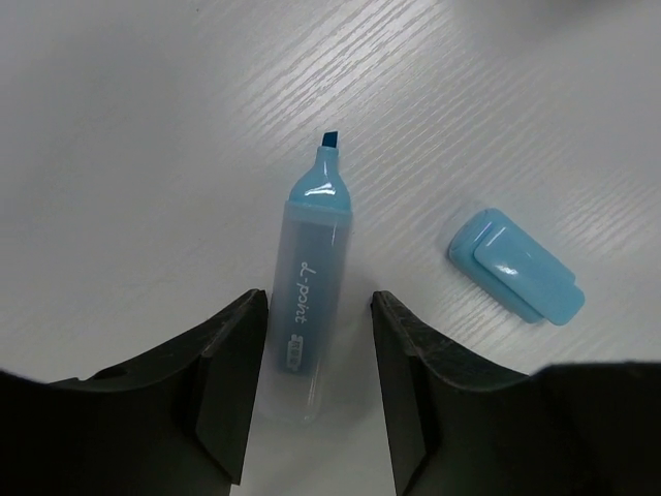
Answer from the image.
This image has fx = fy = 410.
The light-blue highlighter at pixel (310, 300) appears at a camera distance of 0.14 meters.
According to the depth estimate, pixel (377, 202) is 0.14 meters from the camera.
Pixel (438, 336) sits 0.10 meters from the camera.
